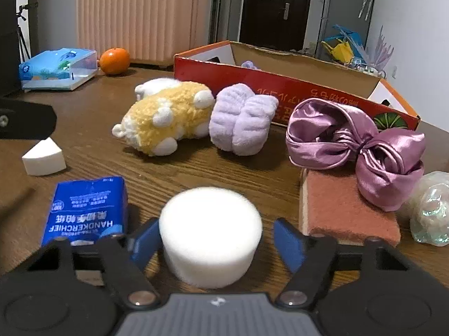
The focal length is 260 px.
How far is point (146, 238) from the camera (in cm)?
10.9
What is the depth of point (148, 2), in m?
0.44
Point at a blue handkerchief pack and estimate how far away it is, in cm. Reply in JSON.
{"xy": [88, 210], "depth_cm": 14.9}
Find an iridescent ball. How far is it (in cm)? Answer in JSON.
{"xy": [437, 213], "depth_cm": 15.5}
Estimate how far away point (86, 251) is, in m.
0.08
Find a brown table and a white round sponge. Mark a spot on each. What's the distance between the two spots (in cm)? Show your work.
Brown table: at (90, 120), depth ≈ 31.1 cm
White round sponge: at (210, 236), depth ≈ 11.4 cm
Gap in the image plane ≈ 19.0 cm
Depth gap = 31.1 - 11.4 = 19.7 cm
Distance = sqrt(gap in the image plane^2 + depth gap^2) = sqrt(19.0^2 + 19.7^2) = 27.4 cm
